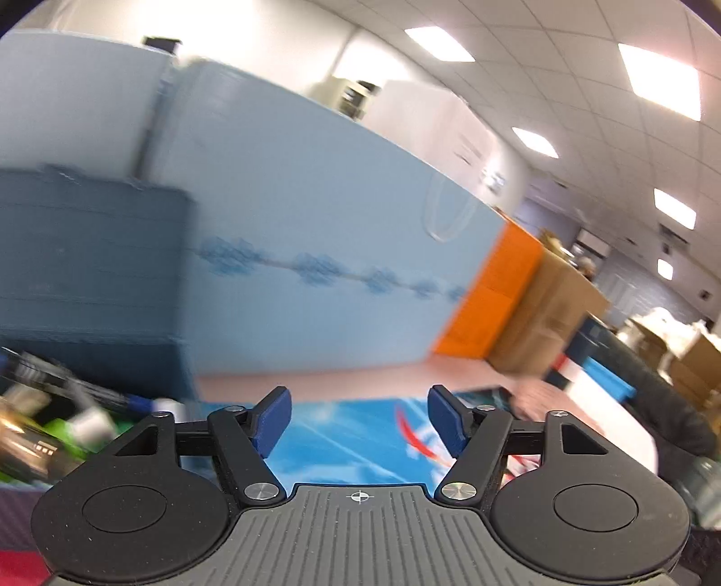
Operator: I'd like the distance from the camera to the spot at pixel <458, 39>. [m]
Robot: About 2.403 metres
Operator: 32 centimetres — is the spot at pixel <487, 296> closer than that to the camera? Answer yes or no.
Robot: No
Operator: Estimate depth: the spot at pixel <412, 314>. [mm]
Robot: About 455 millimetres
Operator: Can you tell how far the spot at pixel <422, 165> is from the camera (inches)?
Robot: About 12.3 inches
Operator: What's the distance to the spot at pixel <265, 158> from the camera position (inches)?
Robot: About 8.7 inches
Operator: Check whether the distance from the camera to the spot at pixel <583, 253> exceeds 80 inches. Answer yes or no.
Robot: Yes
